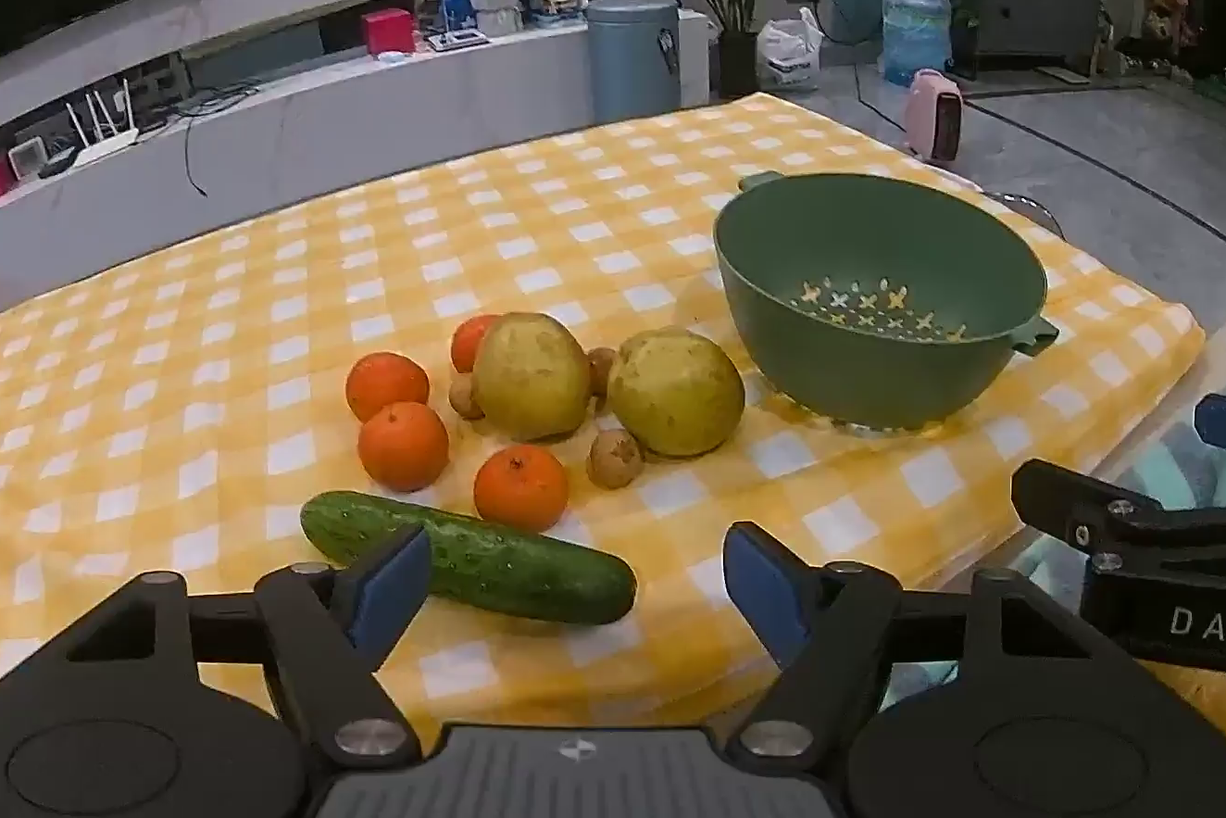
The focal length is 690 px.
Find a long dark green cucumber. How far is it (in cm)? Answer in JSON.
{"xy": [470, 556], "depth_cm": 27.5}
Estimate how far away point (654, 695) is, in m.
0.265
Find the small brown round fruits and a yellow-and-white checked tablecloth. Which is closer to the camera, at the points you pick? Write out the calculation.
Small brown round fruits: pixel (614, 459), depth: about 33.4 cm
Yellow-and-white checked tablecloth: pixel (204, 308), depth: about 53.5 cm
Comparison: 33.4 < 53.5
Closer to the camera: small brown round fruits
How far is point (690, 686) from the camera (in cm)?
26.8
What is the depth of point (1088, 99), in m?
2.262
